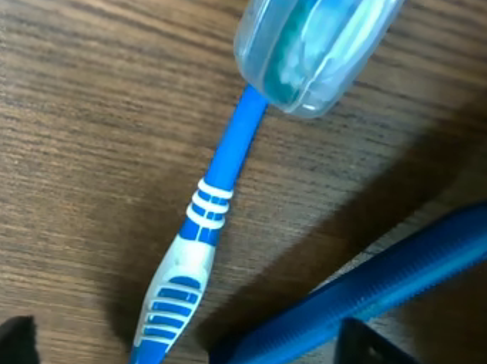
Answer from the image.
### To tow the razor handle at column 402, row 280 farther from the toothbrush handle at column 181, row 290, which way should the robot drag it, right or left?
right

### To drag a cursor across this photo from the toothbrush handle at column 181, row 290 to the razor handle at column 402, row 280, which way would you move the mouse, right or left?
right

